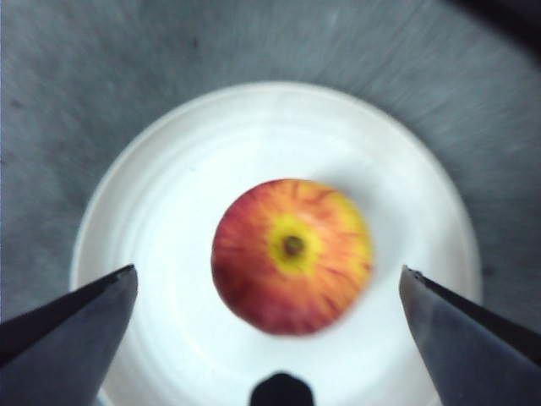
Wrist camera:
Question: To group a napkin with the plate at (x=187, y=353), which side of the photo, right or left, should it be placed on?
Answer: left

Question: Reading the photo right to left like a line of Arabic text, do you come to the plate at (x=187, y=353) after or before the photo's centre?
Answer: after

